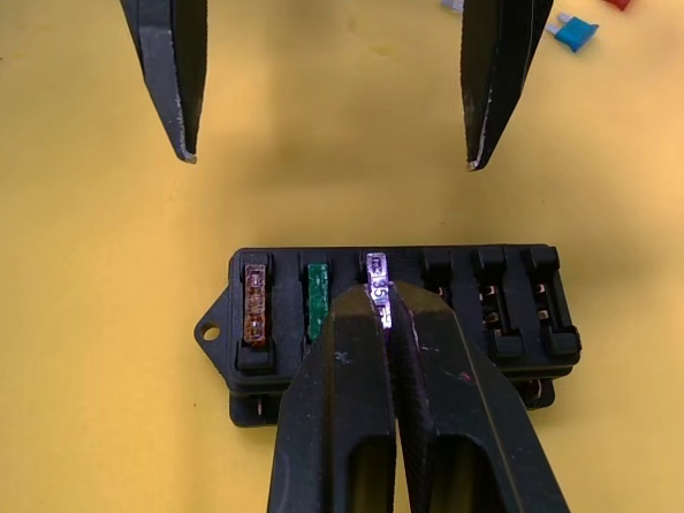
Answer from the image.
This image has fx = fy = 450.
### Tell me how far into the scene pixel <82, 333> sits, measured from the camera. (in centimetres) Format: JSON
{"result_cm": 12.2}

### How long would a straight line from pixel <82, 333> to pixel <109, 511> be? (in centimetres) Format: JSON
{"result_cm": 4.6}

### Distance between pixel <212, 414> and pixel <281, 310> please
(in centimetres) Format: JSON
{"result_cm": 3.5}

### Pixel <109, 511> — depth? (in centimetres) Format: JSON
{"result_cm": 10.8}

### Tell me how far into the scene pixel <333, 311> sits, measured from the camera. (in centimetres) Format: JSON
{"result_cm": 8.3}

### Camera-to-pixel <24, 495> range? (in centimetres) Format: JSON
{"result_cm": 10.7}

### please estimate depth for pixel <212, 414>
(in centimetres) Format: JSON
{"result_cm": 11.9}

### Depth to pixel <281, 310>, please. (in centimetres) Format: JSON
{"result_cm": 11.4}

